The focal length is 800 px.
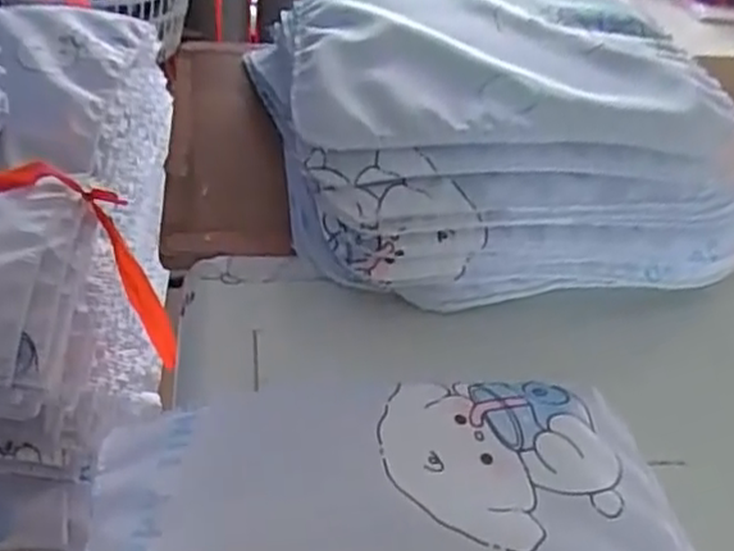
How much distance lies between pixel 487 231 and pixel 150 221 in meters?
0.70

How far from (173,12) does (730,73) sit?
1.10 m

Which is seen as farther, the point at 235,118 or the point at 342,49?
the point at 235,118

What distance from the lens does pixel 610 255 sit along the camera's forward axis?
593mm

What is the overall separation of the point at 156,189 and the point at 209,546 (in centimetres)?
84.7

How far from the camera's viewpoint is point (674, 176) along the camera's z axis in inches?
22.68

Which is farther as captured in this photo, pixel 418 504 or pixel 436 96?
pixel 436 96

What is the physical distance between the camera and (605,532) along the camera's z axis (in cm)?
44.2

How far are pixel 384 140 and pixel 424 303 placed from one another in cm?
12.1

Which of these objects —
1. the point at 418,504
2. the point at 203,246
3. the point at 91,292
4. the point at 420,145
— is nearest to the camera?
the point at 418,504

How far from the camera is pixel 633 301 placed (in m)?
0.62

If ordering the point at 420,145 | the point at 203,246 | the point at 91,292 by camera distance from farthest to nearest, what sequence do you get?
1. the point at 91,292
2. the point at 203,246
3. the point at 420,145

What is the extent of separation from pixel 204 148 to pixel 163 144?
0.38 meters

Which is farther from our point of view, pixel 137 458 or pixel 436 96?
pixel 436 96

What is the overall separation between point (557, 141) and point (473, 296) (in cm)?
12.3

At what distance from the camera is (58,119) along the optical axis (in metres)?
0.91

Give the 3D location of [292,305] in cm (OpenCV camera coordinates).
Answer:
(-5.9, 2.4, 62.3)

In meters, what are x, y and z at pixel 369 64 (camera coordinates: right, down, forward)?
(0.001, -0.157, 0.613)

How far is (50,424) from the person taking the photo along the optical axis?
764 millimetres

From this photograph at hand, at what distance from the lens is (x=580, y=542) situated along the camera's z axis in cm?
43.4

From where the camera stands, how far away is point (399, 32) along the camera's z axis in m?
0.63

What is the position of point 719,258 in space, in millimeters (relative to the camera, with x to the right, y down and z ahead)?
(260, -12, 617)

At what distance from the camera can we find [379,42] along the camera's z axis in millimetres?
630
